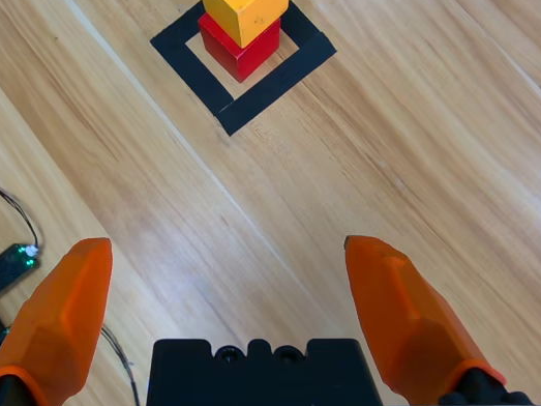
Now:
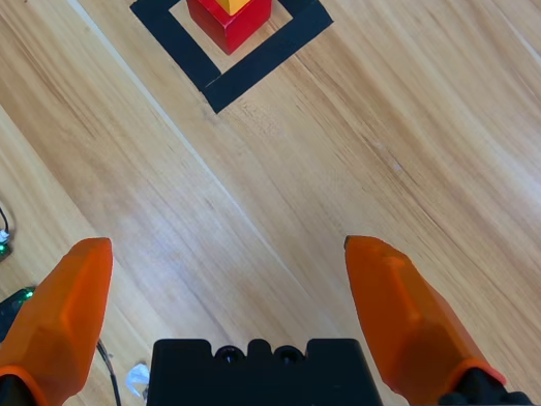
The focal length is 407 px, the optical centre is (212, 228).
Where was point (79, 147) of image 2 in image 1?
[103, 168]
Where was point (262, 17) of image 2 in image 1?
[270, 48]
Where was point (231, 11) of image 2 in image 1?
[242, 44]
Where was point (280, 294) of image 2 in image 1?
[292, 304]
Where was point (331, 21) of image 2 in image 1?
[334, 50]
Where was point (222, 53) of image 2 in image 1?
[235, 81]
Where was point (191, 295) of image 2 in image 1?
[207, 306]
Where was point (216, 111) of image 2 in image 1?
[229, 134]
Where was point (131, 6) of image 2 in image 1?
[151, 41]
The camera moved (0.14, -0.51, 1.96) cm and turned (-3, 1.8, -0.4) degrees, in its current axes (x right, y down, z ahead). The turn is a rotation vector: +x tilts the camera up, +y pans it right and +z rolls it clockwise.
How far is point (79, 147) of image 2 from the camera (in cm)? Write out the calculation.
Match in image 1: (103, 168)
Lens distortion: small
With the camera's turn undone = (103, 168) rotated by (3, -1.8, 0.4) degrees = (89, 145)
Disparity in x = 89 - 79 = 10 px
Pixels from centre = 89 - 212 = -123 px
Depth = (focal length * move right - pixels from centre * move ahead) / disparity = (407 * 0.14 - (-123) * 1.96) / 10 = (56.98 - (-241.08)) / 10 = 298.06 / 10 = 29.8 cm
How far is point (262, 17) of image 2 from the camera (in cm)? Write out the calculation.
Match in image 1: (270, 48)
Lens distortion: small
With the camera's turn undone = (270, 48) rotated by (3, -1.8, 0.4) degrees = (260, 23)
Disparity in y = 23 - 17 = 6 px, too small to triangulate
Depth ≈ 26.9 cm
